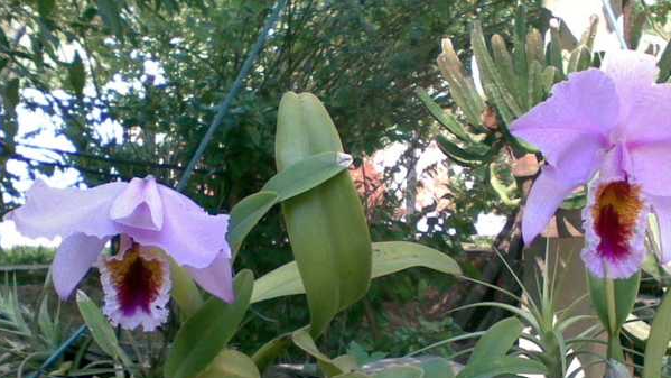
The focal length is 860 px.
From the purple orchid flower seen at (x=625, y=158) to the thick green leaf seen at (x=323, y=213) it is 8.0 inches.
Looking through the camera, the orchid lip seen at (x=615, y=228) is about 21.0 inches away.
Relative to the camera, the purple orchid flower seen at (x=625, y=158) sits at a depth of 20.8 inches.
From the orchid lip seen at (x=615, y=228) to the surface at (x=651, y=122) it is 2.6 inches.
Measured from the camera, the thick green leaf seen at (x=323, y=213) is 23.2 inches away.
